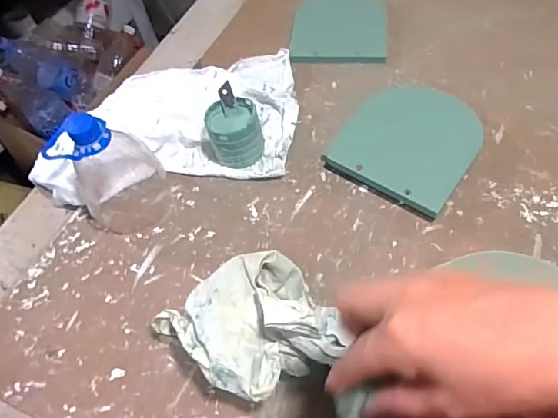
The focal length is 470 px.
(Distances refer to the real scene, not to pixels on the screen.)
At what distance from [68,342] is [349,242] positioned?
316 millimetres

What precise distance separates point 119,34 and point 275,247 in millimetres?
1218

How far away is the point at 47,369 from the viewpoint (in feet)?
1.599

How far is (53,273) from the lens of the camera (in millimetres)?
553

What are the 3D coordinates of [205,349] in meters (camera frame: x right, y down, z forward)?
(-0.063, 0.121, 0.404)

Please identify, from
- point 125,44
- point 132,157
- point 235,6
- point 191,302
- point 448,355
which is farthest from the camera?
point 125,44

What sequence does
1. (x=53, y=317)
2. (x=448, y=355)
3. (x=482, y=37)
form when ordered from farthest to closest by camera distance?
(x=482, y=37) → (x=53, y=317) → (x=448, y=355)

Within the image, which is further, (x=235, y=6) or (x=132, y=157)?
(x=235, y=6)

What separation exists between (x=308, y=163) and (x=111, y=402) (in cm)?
34.3

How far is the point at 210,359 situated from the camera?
400 mm

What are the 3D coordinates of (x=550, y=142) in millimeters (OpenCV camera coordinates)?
(349, -86, 574)

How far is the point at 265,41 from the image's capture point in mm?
730

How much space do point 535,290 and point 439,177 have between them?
0.326m

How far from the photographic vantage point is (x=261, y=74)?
692 millimetres

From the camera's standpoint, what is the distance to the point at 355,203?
0.554 meters

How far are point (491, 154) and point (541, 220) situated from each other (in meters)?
0.105

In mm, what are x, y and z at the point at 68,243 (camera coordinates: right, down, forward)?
(-249, 41, 574)

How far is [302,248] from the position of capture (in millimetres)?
527

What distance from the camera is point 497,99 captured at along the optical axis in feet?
2.050

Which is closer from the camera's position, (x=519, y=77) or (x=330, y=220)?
(x=330, y=220)

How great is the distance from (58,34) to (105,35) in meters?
0.165

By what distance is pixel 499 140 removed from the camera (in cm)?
58.0

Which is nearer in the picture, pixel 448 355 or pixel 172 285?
pixel 448 355
